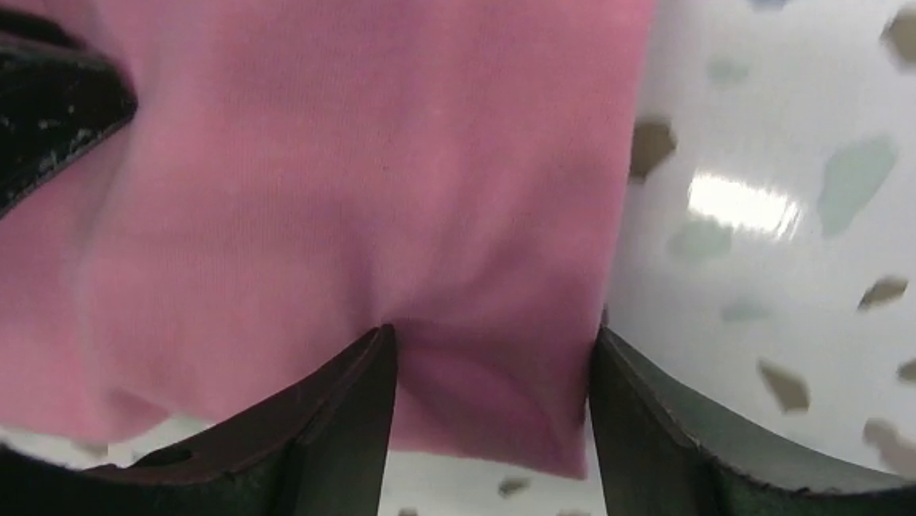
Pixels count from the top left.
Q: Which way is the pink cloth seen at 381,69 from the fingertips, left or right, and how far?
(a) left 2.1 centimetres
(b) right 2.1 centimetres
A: a
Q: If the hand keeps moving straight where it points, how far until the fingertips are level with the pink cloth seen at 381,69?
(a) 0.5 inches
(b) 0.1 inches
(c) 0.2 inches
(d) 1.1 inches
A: d
